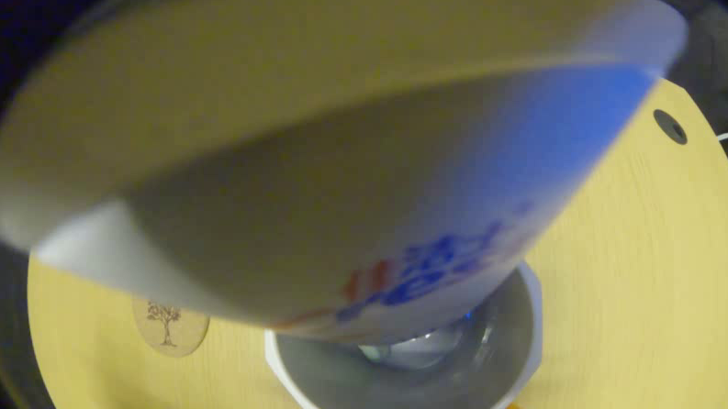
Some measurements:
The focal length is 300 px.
What's the range from the camera to the point at 573,234? Report lengths in millimeters.
Answer:
156 mm
Is the point at 633,337 more than 56 mm from where the picture was taken?
Answer:
yes
Let me know the depth of the point at 640,316. Report lengths in millimeters.
Answer:
122 mm
What's the spatial distance between the point at 633,337 and the point at 285,403? Report lengths in millimeters.
Answer:
243 mm
Estimate how far from the lens the point at 285,403 is. Report lengths in millimeters.
Answer:
141 mm
which is deeper the point at 573,378 or the point at 588,245
Answer:
the point at 588,245
So how far away from us is the point at 634,160 in this picture? Report lengths in millimeters.
Answer:
171 mm
